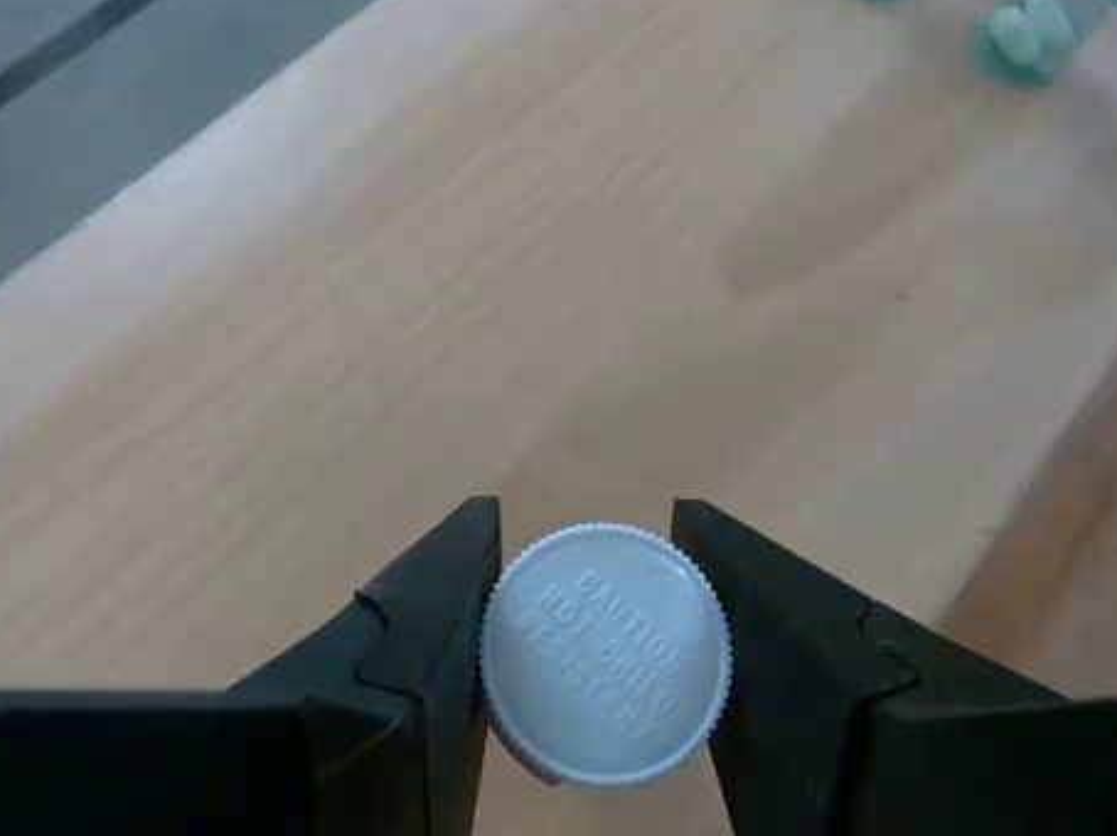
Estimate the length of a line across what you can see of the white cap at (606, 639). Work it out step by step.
Real size ≈ 2.5 cm
Opposite edges: (606, 524), (606, 785)
Size in the image = 785 - 524 = 261 px
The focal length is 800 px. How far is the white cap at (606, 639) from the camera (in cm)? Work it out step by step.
Distance = focal length · real size / size in the image = 800 · 2.5 / 261 = 7.7 cm
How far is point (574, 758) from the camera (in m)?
0.078
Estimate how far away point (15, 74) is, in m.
1.257
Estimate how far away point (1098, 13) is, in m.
0.186
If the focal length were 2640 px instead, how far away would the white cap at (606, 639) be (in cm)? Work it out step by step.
Distance = focal length · real size / size in the image = 2640 · 2.5 / 261 = 25.3 cm
